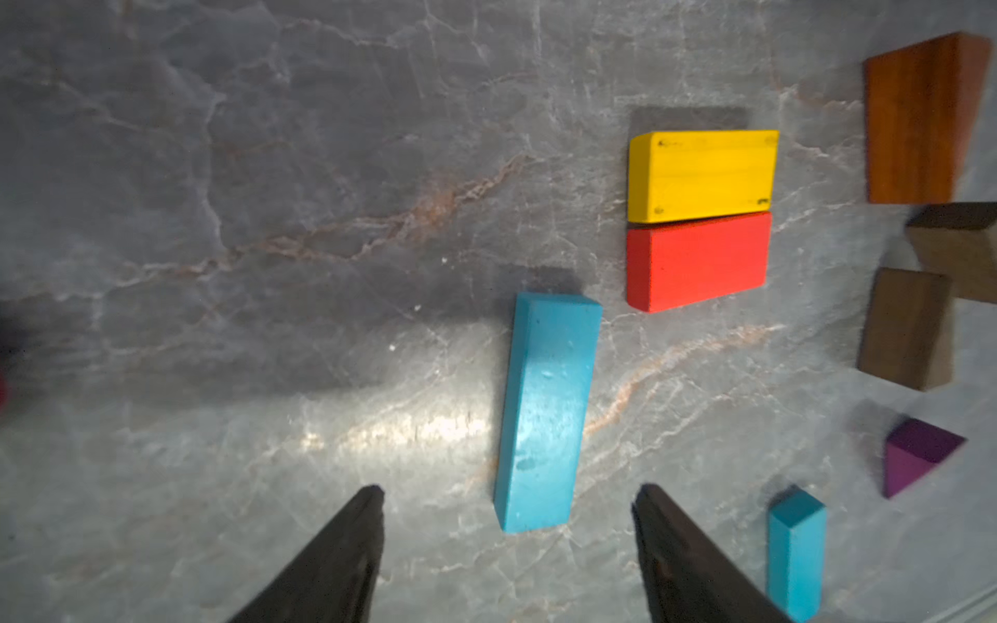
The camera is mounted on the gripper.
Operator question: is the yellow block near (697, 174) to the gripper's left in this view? no
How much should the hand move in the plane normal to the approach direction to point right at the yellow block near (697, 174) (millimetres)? 71 millimetres to the right, 71 millimetres up
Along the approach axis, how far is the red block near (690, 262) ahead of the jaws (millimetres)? 66 millimetres
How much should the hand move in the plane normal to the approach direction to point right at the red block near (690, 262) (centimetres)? 7.3 centimetres to the right, 4.1 centimetres up
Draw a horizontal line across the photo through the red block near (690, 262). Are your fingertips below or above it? below
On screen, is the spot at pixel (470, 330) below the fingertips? no
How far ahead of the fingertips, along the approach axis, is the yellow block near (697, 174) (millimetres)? 72 millimetres
